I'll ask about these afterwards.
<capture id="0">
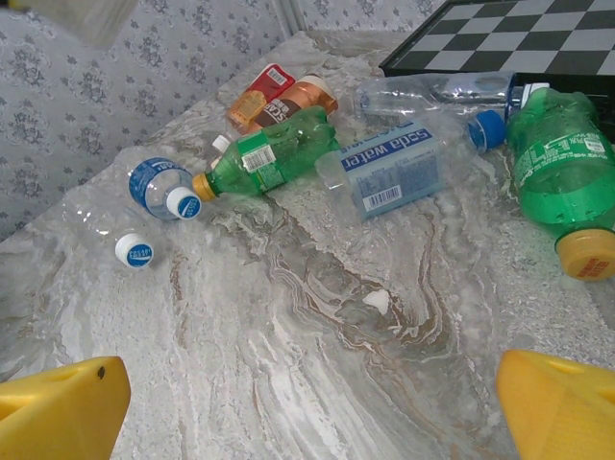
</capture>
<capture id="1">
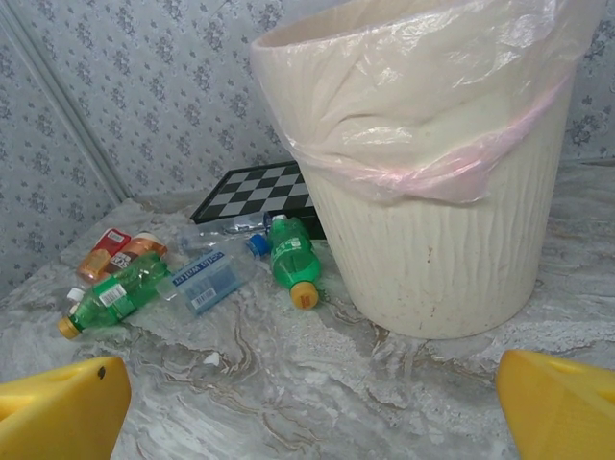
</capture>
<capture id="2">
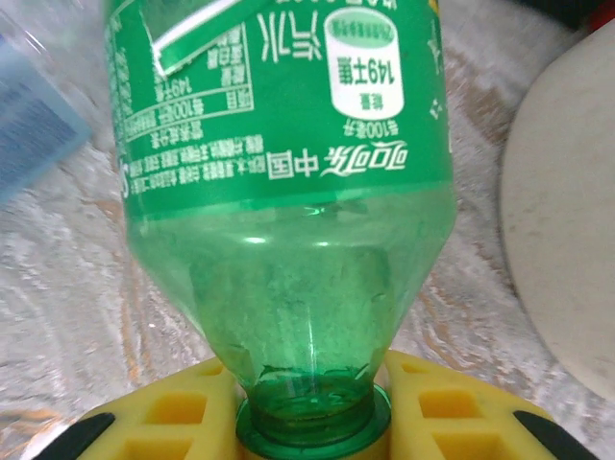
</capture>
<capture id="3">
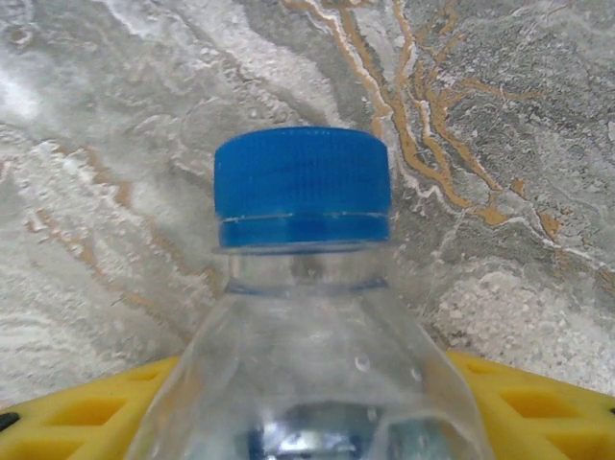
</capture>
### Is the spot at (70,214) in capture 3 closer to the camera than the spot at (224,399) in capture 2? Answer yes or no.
No

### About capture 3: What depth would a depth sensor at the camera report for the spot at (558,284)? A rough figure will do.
About 10 cm

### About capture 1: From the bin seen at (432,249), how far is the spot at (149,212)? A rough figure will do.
About 71 cm

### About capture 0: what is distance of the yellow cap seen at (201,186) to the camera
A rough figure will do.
About 40 cm

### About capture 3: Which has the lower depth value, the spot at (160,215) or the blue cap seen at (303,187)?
The blue cap seen at (303,187)

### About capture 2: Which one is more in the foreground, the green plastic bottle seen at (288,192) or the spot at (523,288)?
The green plastic bottle seen at (288,192)

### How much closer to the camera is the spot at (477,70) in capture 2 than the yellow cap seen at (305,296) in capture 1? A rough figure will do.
24 cm

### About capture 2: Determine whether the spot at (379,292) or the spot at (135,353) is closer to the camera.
The spot at (379,292)

